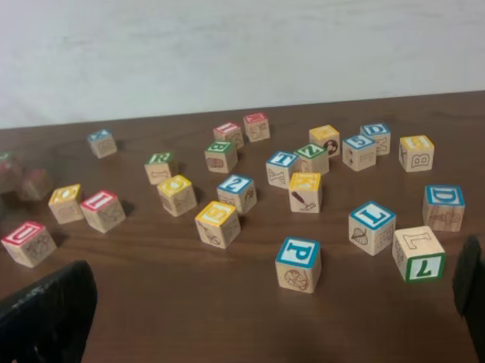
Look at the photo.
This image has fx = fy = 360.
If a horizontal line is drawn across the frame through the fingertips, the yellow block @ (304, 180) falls above it.
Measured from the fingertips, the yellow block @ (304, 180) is 11 in away.
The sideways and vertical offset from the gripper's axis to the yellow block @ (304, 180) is 1 in right and 4 in down.
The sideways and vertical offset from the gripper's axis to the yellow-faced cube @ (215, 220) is 2 in left and 5 in down.
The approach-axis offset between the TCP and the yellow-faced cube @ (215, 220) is 8 in.
